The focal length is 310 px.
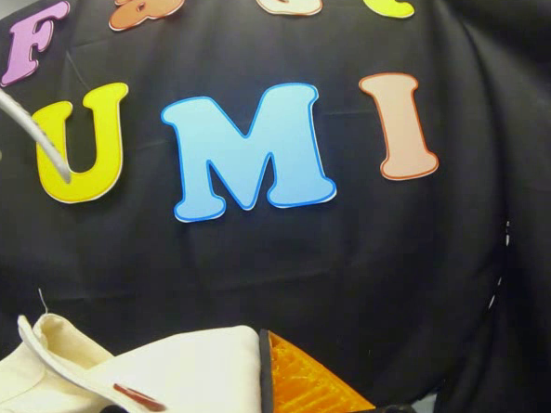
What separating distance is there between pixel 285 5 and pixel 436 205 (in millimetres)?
705

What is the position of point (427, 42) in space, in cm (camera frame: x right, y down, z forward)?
(44.8, -53.5, 65.3)

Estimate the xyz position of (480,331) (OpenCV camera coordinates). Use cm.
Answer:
(71.2, 47.9, 75.4)

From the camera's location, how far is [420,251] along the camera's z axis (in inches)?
26.48

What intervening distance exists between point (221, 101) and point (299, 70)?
0.200 m

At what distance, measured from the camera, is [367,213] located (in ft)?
2.127

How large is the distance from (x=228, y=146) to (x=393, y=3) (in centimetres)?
72.4

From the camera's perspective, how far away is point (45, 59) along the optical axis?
1.860ft

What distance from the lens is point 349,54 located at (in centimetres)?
63.2

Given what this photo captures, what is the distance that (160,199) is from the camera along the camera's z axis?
61.4cm

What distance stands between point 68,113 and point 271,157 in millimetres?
533

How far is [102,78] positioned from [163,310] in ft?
2.195

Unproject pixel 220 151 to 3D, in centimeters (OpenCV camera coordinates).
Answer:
(-11.5, -13.2, 61.0)

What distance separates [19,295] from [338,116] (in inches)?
39.92

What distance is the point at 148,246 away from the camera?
615mm

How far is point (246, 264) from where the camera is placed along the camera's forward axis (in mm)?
636

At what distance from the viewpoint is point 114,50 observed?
589mm

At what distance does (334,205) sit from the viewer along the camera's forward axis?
0.641 metres
